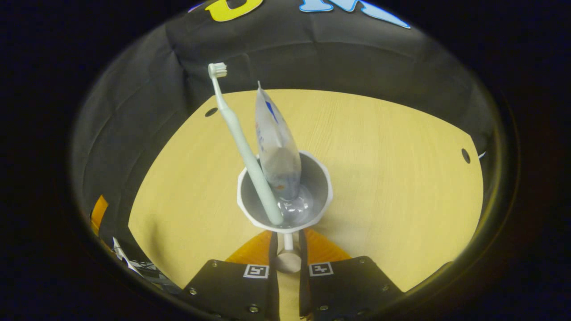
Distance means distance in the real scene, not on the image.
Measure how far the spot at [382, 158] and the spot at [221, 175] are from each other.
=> 12.8 inches
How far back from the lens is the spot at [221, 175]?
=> 11.0 inches
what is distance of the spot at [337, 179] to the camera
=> 8.9 inches
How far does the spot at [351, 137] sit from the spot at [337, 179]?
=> 4.5 inches
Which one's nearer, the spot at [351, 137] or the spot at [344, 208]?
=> the spot at [344, 208]
